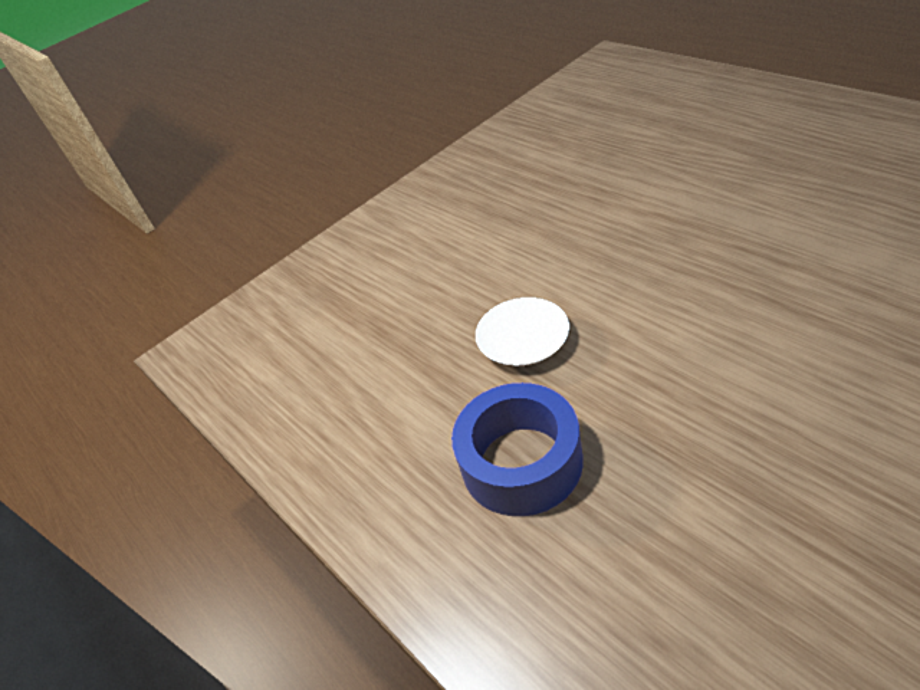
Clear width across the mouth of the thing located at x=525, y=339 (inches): 3.7
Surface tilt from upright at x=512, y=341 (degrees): 90
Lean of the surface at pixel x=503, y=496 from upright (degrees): 0
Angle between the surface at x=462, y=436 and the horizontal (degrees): 0
